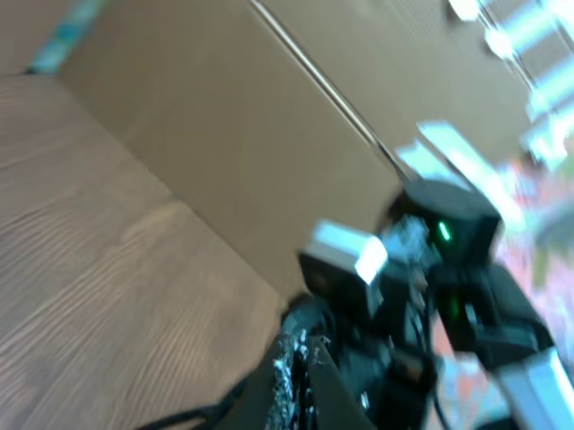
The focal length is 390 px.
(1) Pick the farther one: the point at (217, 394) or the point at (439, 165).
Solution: the point at (439, 165)
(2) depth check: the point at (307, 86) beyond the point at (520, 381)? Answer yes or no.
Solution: yes
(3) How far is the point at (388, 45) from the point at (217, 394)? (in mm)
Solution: 727mm
